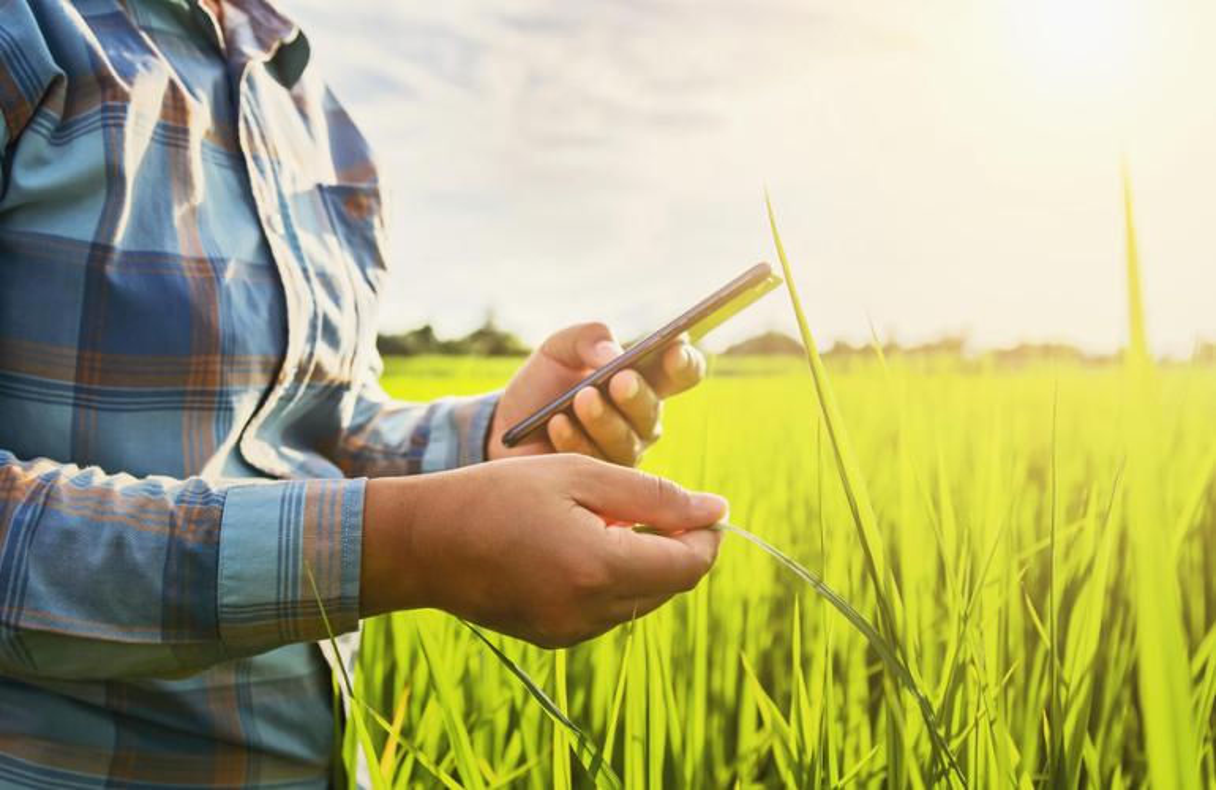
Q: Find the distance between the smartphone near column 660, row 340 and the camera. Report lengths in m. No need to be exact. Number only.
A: 0.70
